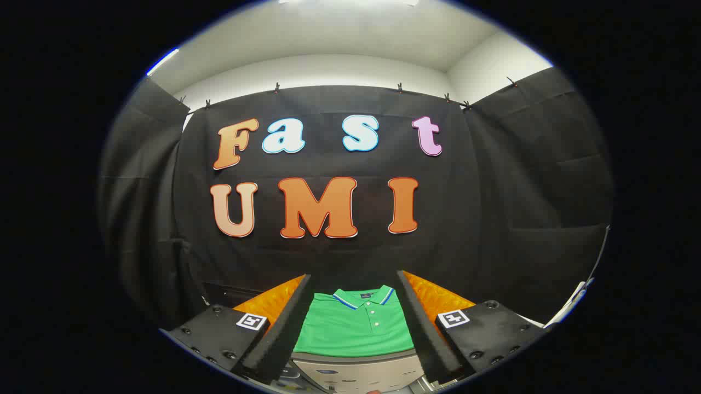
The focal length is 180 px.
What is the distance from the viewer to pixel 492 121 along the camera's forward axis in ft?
2.516

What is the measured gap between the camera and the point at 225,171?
0.751m

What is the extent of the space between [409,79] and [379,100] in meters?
0.488

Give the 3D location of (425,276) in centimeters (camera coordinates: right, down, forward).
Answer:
(37.4, 44.2, 83.3)

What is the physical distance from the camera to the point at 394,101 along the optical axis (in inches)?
35.19

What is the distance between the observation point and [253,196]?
29.80 inches

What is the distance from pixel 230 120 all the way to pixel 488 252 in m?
1.799

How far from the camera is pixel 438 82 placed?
3.404 ft

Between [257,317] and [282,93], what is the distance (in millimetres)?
1181

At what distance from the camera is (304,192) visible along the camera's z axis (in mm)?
785

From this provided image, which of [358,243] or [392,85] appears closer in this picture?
[358,243]

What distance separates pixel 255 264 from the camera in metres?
0.739

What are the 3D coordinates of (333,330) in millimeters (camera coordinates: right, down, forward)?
(-46, 305, 284)

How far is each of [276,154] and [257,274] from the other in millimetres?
693

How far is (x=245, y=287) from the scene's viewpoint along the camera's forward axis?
722 millimetres

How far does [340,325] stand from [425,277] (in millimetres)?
680

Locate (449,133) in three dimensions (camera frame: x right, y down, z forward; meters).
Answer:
(0.590, -0.503, 0.924)

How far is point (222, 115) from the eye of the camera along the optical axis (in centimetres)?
75.4

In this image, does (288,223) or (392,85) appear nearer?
(288,223)

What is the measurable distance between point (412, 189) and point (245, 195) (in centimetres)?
81.4
